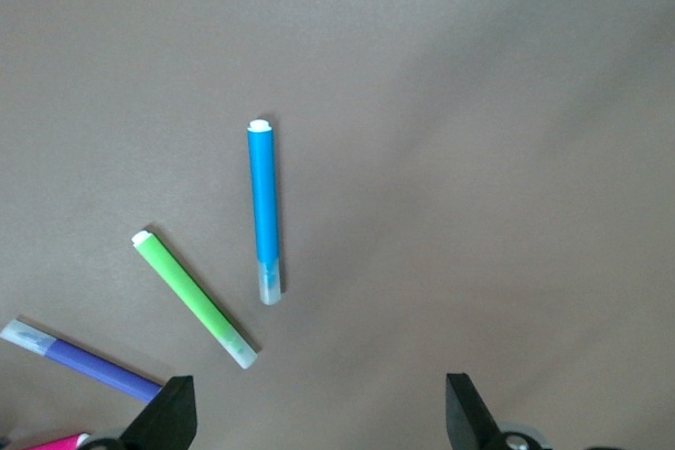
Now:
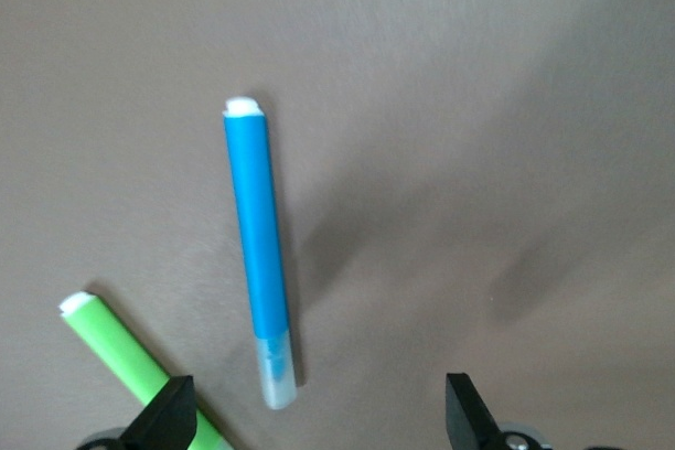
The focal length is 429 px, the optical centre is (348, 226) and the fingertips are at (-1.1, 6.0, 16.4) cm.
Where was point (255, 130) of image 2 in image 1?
[267, 140]
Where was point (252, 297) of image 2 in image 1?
[257, 238]
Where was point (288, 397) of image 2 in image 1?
[276, 298]
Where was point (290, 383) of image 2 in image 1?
[277, 290]
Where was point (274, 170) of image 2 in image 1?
[274, 161]
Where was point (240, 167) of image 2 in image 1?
[257, 161]
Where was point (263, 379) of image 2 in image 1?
[261, 286]
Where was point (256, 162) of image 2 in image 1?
[266, 158]
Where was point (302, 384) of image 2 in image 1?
[284, 291]
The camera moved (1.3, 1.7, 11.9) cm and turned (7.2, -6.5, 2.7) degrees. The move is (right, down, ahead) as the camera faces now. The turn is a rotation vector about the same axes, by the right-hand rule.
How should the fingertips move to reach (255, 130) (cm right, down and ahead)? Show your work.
In image 1: (267, 140)
Lens distortion: small
Corrected for the turn = (267, 140) rotated by (-7.2, 6.5, -2.7) degrees = (315, 199)
Disparity in y = 199 - 130 = 69 px
Pixels from centre = 199 - 226 = -27 px
Depth = (focal length × move down - pixels from centre × move ahead) / disparity = (429 × 1.7 - (-27) × 11.9) / 69 = (729.3 - (-321.3)) / 69 = 1050.6 / 69 = 15.2 cm
Right of the camera = (x - centre x) × depth / focal length = (255 - 348) × 15.2 / 429 = -3.3 cm
Down from the camera = (y - centre y) × depth / focal length = (130 - 226) × 15.2 / 429 = -3.4 cm
Offset = (right, down, depth) - fingertips = (-3.3, -3.4, 15.2) - (-1.1, 6.0, 16.4) = (-2.2, -9.4, -1.2) cm
Between the fingers? no
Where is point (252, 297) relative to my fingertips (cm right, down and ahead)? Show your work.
In image 1: (257, 238)
Lens distortion: small
Corrected for the turn = (257, 238) rotated by (-7.2, 6.5, -2.7) degrees = (308, 295)
Disparity in x = 308 - 252 = 56 px
Pixels from centre = 308 - 348 = -40 px
Depth = (focal length × move right - pixels from centre × move ahead) / disparity = (429 × 1.3 - (-40) × 11.9) / 56 = (557.7 - (-476)) / 56 = 1033.7 / 56 = 18.5 cm
Right of the camera = (x - centre x) × depth / focal length = (252 - 348) × 18.5 / 429 = -4.1 cm
Down from the camera = (y - centre y) × depth / focal length = (297 - 226) × 18.5 / 429 = 3.1 cm
Offset = (right, down, depth) - fingertips = (-4.1, 3.1, 18.5) - (-1.1, 6.0, 16.4) = (-3.0, -2.9, 2.1) cm
Between the fingers? no
